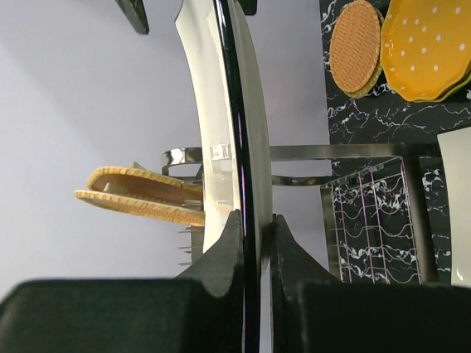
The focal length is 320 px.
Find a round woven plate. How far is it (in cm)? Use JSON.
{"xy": [354, 45], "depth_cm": 67.6}
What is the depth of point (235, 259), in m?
0.084
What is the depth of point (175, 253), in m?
0.705
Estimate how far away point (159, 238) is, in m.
0.699
